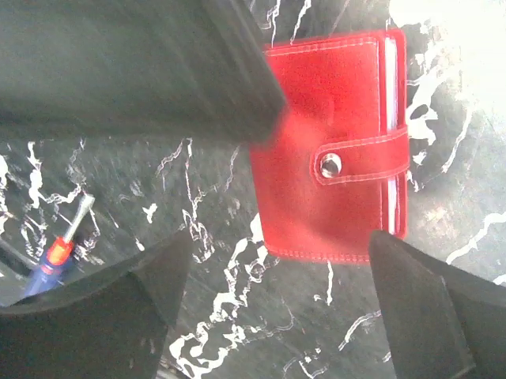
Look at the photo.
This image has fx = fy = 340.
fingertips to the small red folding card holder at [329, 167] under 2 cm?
No
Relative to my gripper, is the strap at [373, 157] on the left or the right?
Right
